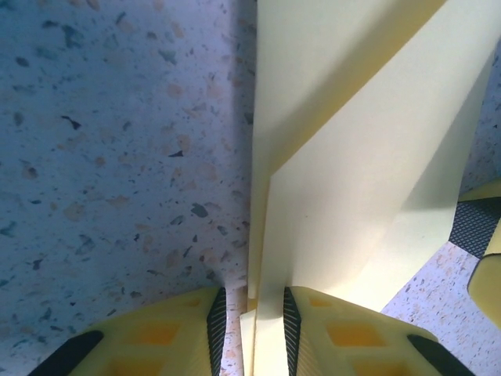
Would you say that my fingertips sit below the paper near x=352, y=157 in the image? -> Yes.
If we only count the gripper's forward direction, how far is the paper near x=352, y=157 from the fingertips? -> Approx. 2.0 centimetres.
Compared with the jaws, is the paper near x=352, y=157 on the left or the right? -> It's right for the paper near x=352, y=157.
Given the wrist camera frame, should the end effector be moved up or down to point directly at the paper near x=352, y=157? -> The gripper should go up.
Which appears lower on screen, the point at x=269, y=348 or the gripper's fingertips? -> The point at x=269, y=348 is lower in the photo.
